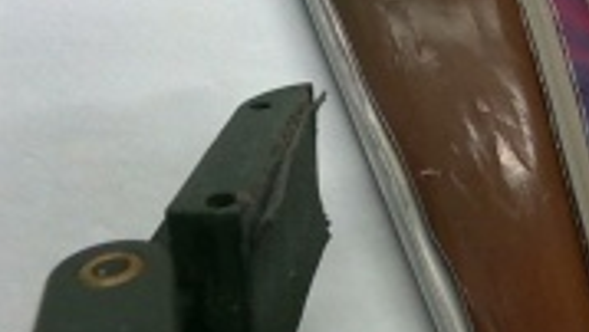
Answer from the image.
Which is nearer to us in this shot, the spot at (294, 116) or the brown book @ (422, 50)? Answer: The spot at (294, 116).
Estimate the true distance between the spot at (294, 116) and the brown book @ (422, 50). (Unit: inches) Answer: 2.8 inches.
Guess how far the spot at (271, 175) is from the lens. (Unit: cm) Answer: 7.9 centimeters.
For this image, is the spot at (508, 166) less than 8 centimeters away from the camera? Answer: Nope.
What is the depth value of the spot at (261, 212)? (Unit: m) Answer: 0.075 meters.
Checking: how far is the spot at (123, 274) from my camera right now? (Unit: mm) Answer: 71 millimeters.
